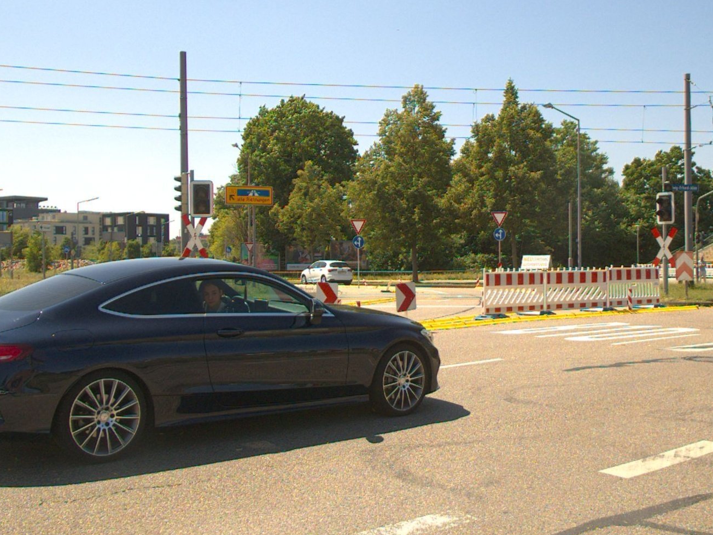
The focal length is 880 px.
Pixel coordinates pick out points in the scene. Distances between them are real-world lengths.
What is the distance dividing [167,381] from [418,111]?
187 ft

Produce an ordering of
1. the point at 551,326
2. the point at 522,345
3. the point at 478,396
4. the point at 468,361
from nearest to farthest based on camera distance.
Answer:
the point at 478,396 → the point at 468,361 → the point at 522,345 → the point at 551,326

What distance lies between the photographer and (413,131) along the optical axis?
6114 centimetres

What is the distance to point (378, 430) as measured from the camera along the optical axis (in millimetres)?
7570

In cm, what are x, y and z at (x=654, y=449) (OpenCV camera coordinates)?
(228, 133, 671)

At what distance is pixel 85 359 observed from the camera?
244 inches

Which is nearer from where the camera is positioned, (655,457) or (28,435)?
(28,435)

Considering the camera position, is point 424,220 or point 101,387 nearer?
point 101,387

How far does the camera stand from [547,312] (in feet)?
65.1

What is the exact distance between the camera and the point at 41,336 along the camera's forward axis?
6.09m

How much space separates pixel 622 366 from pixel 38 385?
25.9 feet

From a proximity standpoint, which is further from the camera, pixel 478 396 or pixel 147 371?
pixel 478 396

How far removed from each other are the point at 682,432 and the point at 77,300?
16.2ft

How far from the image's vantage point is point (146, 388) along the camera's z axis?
650 cm

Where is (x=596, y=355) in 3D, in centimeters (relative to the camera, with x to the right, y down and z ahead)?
(347, 121, 1267)

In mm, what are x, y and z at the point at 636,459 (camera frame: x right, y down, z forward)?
(2054, 1342, 6438)

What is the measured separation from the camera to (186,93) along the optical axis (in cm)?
3381

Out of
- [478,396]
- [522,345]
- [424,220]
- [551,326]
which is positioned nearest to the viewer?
[478,396]

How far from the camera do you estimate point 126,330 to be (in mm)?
6492

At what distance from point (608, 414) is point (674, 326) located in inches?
400

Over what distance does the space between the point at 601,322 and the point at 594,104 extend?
55.4 feet

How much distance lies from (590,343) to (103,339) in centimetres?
976

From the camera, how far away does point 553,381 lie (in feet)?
33.2
